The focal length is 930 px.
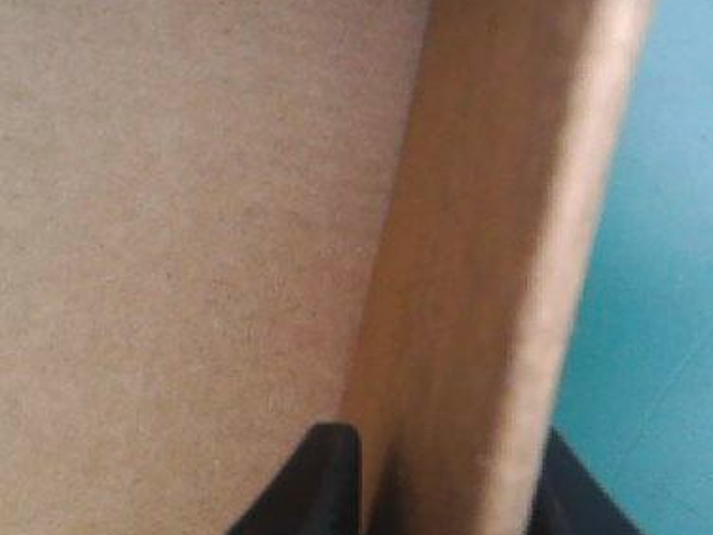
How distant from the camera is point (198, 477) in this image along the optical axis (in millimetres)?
179

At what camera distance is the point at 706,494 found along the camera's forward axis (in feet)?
0.574

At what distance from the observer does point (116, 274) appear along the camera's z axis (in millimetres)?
175

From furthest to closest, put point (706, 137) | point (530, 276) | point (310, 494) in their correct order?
1. point (706, 137)
2. point (310, 494)
3. point (530, 276)

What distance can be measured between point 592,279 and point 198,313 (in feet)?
0.239

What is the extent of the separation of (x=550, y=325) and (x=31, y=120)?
0.127 metres

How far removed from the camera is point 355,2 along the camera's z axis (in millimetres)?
160

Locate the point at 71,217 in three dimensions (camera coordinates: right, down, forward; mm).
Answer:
(-51, -9, 174)

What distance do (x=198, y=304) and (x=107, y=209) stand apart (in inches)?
0.92

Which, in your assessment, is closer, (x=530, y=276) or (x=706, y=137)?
(x=530, y=276)

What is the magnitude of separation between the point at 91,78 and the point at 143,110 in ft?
0.034

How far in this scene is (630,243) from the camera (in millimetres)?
169

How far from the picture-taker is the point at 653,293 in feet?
0.558

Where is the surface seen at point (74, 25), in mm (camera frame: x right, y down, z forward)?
(-49, -42, 168)

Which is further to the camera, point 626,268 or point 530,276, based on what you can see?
point 626,268

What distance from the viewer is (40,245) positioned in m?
0.176

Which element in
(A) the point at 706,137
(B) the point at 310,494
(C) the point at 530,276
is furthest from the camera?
(A) the point at 706,137

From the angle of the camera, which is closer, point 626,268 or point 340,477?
point 340,477

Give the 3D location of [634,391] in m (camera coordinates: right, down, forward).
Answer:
(0.052, 0.023, 0.174)

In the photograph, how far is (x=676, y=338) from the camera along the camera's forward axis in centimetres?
17.1

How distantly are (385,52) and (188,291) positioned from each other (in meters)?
0.056

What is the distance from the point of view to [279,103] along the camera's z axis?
0.165 meters

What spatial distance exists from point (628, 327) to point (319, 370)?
58mm
